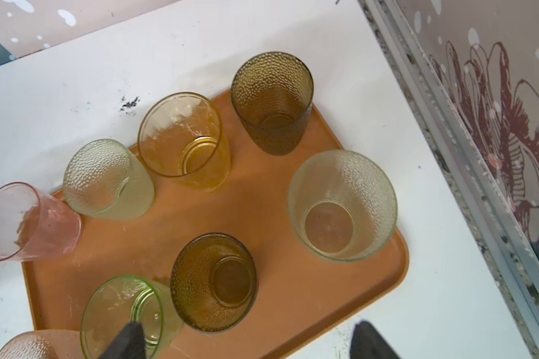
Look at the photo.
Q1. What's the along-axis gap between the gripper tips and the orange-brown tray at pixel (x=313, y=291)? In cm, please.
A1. Around 17.4 cm forward.

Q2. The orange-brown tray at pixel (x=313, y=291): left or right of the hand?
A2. My answer: right.

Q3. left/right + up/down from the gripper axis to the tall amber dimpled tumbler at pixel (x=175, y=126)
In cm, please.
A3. Go 7.5 cm left and 5.7 cm down.

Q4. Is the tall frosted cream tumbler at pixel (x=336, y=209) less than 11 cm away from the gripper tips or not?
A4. No.

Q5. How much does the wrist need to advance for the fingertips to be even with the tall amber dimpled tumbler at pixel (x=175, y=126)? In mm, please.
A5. Still 273 mm.

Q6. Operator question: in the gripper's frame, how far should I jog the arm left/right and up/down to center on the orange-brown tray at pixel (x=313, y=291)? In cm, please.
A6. In the tool frame, pointing the fingers straight at the orange-brown tray at pixel (x=313, y=291) calls for a shift of 6.8 cm right and 18.2 cm down.

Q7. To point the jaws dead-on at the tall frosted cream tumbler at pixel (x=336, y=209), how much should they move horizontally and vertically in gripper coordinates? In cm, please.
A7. It's 9.7 cm right and 12.7 cm down in the gripper's frame.

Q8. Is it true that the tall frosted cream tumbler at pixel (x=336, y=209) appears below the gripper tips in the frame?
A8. No.

